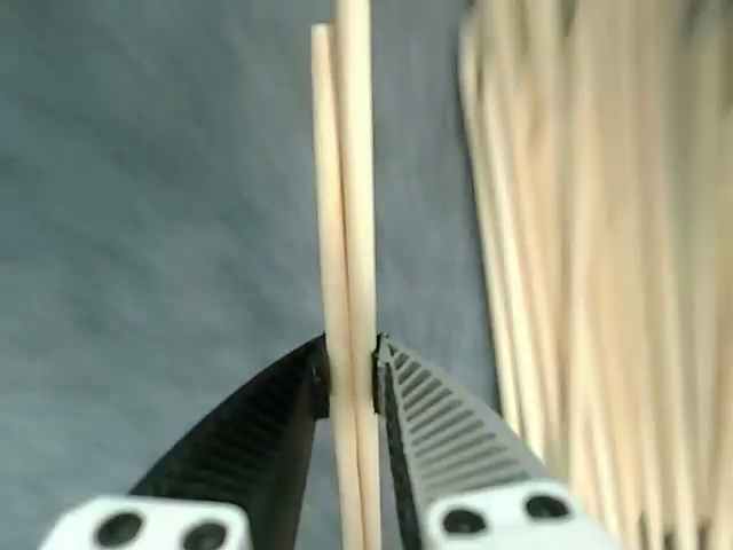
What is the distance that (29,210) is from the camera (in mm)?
202

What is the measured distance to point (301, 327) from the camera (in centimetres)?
20.1

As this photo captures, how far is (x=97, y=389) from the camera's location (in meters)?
0.214

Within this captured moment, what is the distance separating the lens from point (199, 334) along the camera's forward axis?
0.674ft

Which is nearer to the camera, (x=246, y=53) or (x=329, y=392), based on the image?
(x=329, y=392)

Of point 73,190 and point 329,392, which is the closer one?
point 329,392

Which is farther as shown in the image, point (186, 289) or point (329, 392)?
point (186, 289)

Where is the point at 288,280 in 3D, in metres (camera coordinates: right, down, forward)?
(-0.026, 0.004, 0.197)

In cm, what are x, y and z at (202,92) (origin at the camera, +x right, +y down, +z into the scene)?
(-5.5, -6.3, 18.6)

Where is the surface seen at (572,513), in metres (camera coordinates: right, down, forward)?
(0.031, 0.035, 0.075)

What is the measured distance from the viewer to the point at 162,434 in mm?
216

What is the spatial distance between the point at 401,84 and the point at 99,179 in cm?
11.7

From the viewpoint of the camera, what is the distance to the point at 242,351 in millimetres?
206

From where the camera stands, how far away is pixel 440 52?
7.04 inches

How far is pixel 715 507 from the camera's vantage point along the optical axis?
19.3 centimetres

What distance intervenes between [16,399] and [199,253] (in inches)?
4.05

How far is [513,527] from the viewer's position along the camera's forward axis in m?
0.073

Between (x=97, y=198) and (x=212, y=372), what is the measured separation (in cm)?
8.0

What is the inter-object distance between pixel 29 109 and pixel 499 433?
19.8 cm

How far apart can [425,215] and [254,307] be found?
0.074 meters

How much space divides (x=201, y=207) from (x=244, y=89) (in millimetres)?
46
